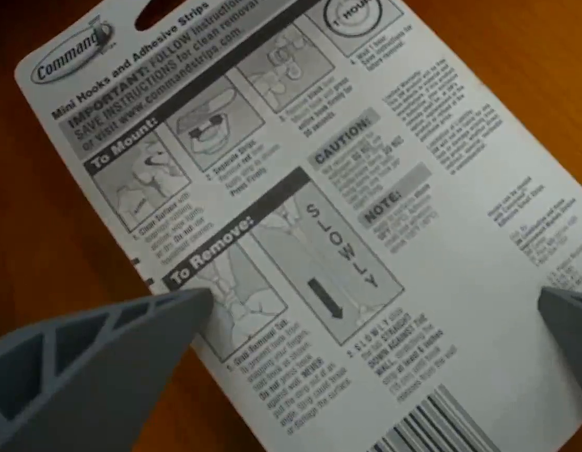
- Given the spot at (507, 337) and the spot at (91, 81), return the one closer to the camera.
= spot at (507, 337)
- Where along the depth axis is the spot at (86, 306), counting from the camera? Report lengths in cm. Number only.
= 14.8
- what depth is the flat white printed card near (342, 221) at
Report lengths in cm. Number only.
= 12.5
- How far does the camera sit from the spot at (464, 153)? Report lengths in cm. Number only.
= 12.3
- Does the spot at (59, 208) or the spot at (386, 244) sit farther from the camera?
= spot at (59, 208)
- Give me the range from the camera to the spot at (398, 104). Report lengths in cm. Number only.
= 12.7
